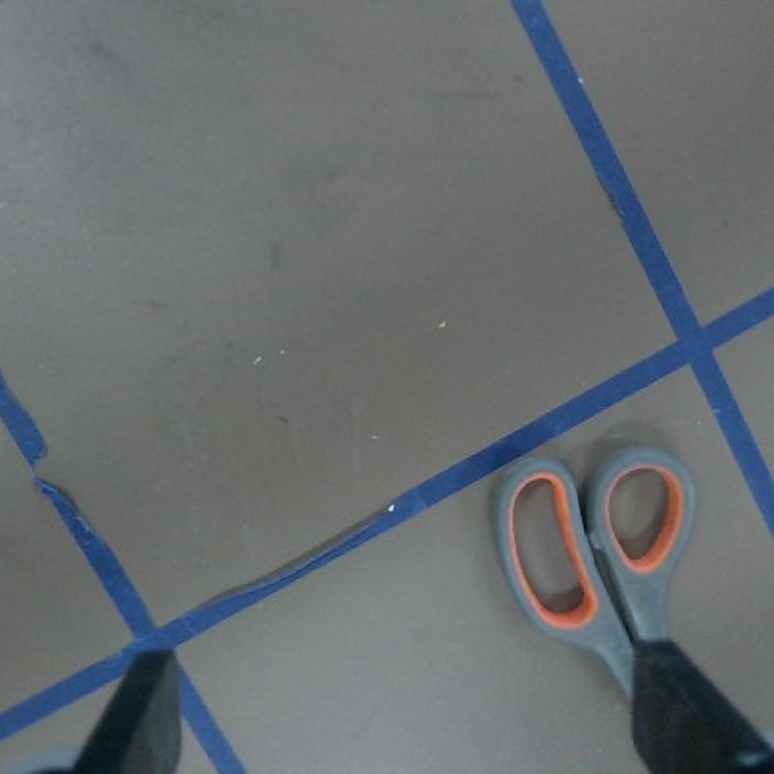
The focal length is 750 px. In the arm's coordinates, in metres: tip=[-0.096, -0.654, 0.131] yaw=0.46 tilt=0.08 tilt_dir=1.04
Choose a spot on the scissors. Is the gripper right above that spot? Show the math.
Scissors: pixel (620, 608)
Where the gripper would land: (358, 520)
Error right in the image ≈ 0.100 m
Error up in the image ≈ -0.039 m
Image right, in the arm's axes = (cos(yaw), sin(yaw)) = (cos(0.46), sin(0.46)) = (0.896, 0.444)
Image up, in the arm's axes = (-sin(yaw), cos(yaw)) = (-0.444, 0.896)
Move = error right * image right + error up * image up = 0.100 * (0.896, 0.444) + (-0.039) * (-0.444, 0.896) = (0.107, 0.009) m
New position = tip + move = (-0.096, -0.654) + (0.107, 0.009) = (0.011, -0.645) m
Length of the move = sqrt(0.107^2 + 0.009^2) = 0.107 m
Lined up (within 0.02 m)? 0.107 >= 0.02, so no
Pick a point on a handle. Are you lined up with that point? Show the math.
Handle: pixel (637, 579)
Where the gripper would land: (358, 520)
Error right in the image ≈ 0.105 m
Error up in the image ≈ -0.025 m
Image right, in the arm's axes = (cos(yaw), sin(yaw)) = (cos(0.46), sin(0.46)) = (0.896, 0.444)
Image up, in the arm's axes = (-sin(yaw), cos(yaw)) = (-0.444, 0.896)
Move = error right * image right + error up * image up = 0.105 * (0.896, 0.444) + (-0.025) * (-0.444, 0.896) = (0.105, 0.024) m
New position = tip + move = (-0.096, -0.654) + (0.105, 0.024) = (0.009, -0.630) m
Length of the move = sqrt(0.105^2 + 0.024^2) = 0.108 m
Lined up (within 0.02 m)? 0.108 >= 0.02, so no
